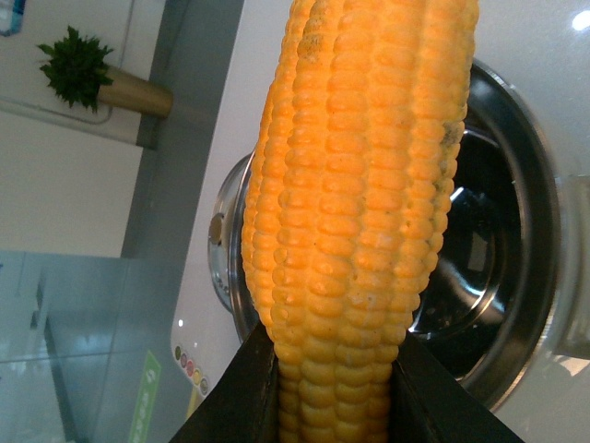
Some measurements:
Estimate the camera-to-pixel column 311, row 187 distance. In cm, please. 7.4
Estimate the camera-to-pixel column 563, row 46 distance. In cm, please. 26.8
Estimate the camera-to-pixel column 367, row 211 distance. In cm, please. 7.2
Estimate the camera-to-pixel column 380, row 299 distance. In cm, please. 7.2
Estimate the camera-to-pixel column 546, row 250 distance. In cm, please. 14.7
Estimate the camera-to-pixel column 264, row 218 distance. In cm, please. 8.0
